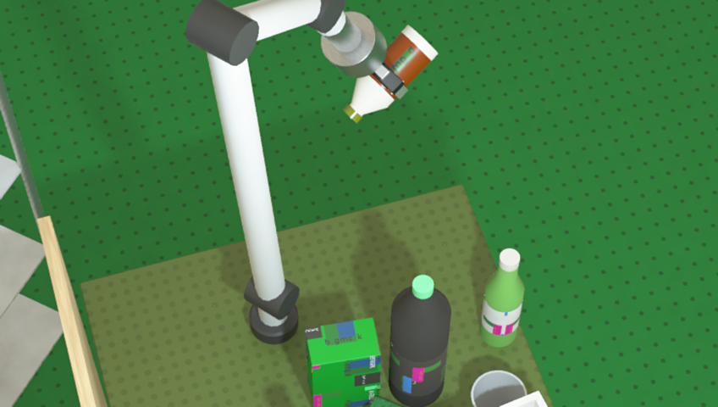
Prompt: Is pixel (484, 350) or pixel (120, 78) the nearer one?
Response: pixel (484, 350)

Prompt: Find the distance between pixel (367, 379) and the camera. No need to be exact. Say it as you would aloud.
Response: two hundred forty-two centimetres

Prompt: Which object has the greater depth, the box at (343, 364) or pixel (626, 188)?
Response: pixel (626, 188)

Prompt: How far does the camera sit from the bottle at (418, 343)? No need to be exact. Say it as you would aloud.
Response: two hundred thirty-one centimetres

Prompt: distance pixel (120, 78) and the box at (343, 364)
No need to be exact. Say it as you would aloud.
Response: one hundred fifty-five centimetres

Prompt: How much distance separates the camera from pixel (115, 186)? No need to be exact. Say it as you would aloud.
Response: three hundred fifty-five centimetres

Prompt: Work out which of pixel (292, 308) and pixel (186, 35) is closer to the camera.
Response: pixel (186, 35)

